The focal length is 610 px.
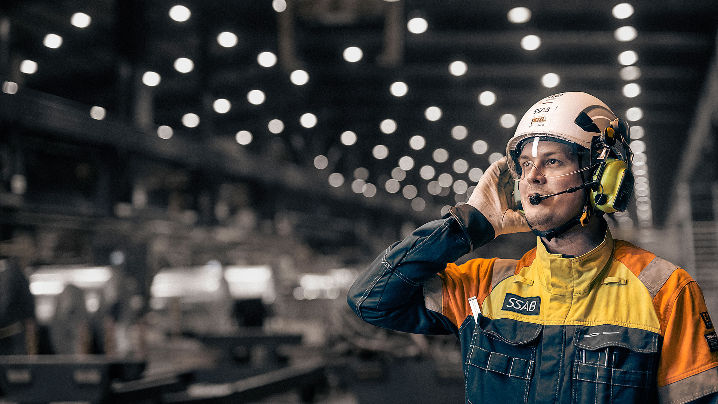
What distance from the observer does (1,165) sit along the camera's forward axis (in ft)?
29.0

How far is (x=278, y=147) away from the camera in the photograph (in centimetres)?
1816

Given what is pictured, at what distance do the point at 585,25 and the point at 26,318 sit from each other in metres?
8.44

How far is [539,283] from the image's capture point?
5.85ft

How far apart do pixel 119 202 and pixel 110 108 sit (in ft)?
5.78

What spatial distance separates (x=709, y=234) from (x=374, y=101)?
290 inches

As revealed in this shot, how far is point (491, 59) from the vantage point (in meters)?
11.0

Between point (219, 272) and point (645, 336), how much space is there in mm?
13372

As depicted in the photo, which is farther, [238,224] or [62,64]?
[238,224]

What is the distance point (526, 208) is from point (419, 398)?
422 cm

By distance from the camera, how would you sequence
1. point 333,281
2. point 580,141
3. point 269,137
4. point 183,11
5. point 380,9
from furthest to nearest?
point 333,281 → point 269,137 → point 183,11 → point 380,9 → point 580,141

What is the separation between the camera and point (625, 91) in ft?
40.3

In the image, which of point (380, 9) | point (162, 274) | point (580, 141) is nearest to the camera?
point (580, 141)

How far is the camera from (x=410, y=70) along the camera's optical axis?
38.9 ft

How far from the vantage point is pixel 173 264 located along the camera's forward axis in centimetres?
1409

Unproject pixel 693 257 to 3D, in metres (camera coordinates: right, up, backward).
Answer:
(6.26, -1.04, -11.38)

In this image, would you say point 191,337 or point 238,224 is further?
point 238,224

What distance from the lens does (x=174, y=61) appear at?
1166 cm

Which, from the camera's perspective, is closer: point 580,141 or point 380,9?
point 580,141

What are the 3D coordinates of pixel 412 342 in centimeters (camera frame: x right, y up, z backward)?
(56, -146, -632)

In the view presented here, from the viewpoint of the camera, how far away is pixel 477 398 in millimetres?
1774

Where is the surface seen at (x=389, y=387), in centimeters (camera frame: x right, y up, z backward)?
(29, -172, -567)

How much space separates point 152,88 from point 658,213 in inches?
1124
